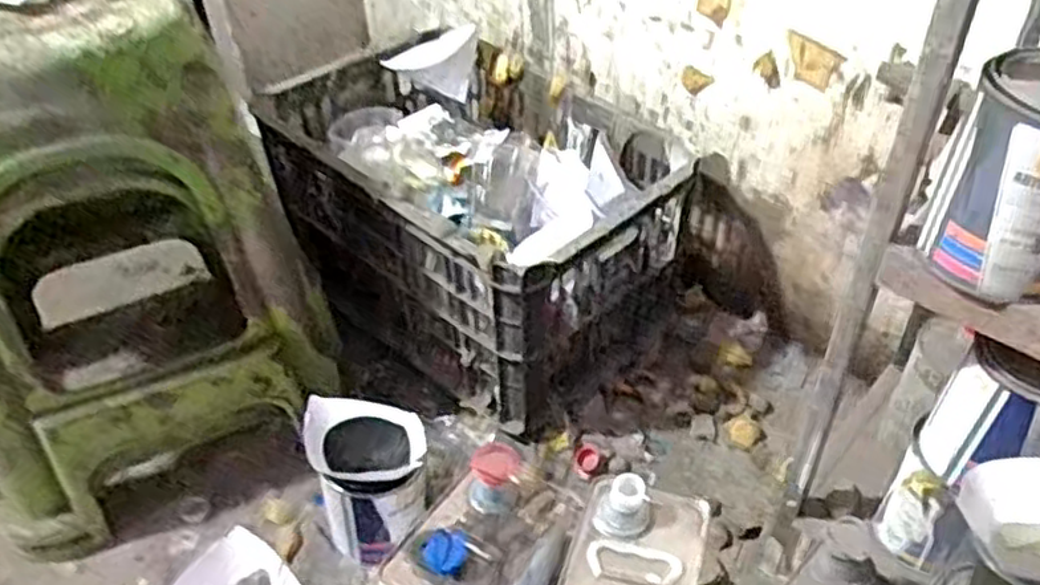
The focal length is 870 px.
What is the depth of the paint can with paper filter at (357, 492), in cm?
91.9
